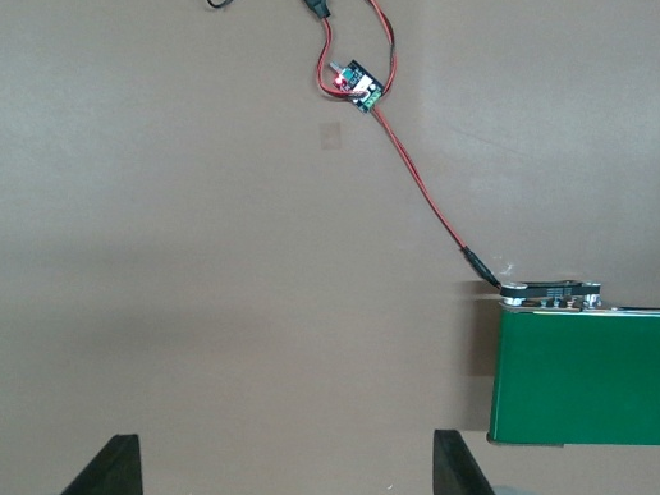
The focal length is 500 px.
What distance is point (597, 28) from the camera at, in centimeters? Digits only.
55.2
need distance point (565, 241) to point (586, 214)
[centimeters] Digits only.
3.8
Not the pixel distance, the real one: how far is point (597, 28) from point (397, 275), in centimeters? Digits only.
35.2
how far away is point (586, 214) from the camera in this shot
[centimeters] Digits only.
58.1
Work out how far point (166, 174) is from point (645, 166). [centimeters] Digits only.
54.8
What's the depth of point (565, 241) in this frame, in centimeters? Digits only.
58.4
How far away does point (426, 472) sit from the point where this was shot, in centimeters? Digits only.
61.8
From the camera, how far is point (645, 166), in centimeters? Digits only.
57.6
